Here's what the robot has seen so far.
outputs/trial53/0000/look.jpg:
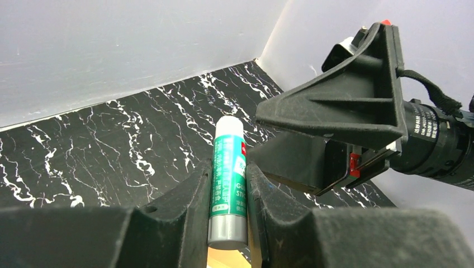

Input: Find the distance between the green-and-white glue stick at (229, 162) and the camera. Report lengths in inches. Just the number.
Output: 5
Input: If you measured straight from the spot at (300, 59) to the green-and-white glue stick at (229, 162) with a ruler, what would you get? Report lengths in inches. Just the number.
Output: 30
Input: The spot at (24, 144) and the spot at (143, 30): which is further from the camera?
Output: spot at (143, 30)
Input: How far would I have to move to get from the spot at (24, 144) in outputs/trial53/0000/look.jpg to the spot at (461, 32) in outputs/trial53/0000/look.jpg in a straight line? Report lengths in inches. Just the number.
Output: 35
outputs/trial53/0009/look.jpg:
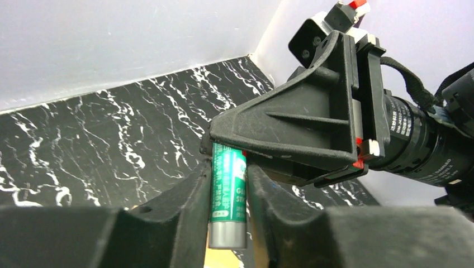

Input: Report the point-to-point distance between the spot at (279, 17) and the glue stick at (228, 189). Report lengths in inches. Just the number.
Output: 31
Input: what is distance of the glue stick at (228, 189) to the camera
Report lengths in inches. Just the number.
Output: 5
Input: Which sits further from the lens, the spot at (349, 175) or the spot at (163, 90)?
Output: spot at (163, 90)
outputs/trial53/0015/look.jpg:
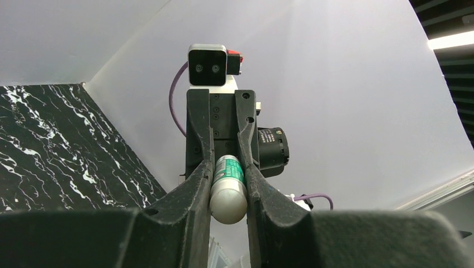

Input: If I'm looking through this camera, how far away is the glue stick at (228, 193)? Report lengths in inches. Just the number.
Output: 4
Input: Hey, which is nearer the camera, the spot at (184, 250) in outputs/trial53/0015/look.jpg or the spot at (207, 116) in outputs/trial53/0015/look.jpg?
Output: spot at (184, 250) in outputs/trial53/0015/look.jpg
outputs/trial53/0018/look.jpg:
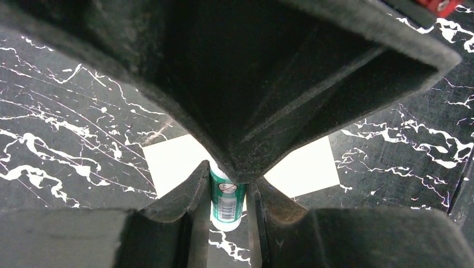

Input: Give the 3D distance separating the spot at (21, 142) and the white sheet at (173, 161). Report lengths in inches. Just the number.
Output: 8
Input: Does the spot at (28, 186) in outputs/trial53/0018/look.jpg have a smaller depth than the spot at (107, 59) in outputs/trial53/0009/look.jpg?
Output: yes
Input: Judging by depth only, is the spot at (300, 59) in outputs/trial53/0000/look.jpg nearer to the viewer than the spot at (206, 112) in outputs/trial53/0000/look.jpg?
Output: no
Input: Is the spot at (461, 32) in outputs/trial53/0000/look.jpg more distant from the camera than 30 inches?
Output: no
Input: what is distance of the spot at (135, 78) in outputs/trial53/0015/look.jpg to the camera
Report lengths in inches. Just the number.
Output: 33
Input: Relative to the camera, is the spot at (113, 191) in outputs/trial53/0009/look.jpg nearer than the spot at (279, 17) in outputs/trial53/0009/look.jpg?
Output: yes
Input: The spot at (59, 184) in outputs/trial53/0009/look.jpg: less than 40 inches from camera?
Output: yes
